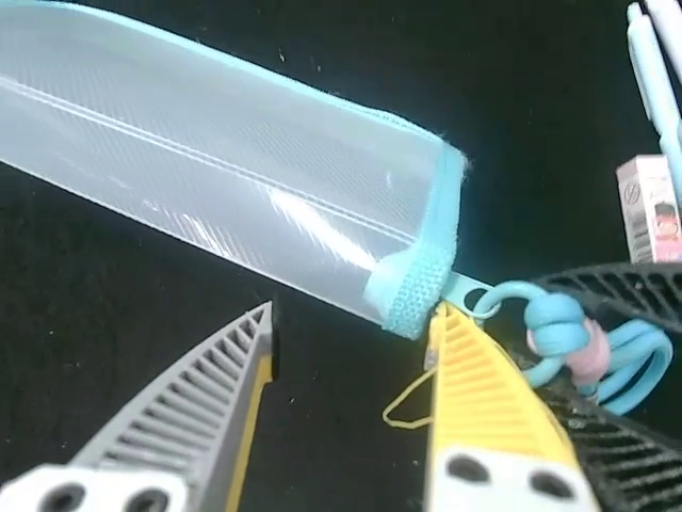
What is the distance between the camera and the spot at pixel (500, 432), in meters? approx. 0.080 meters
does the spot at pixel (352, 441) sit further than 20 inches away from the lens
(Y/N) N
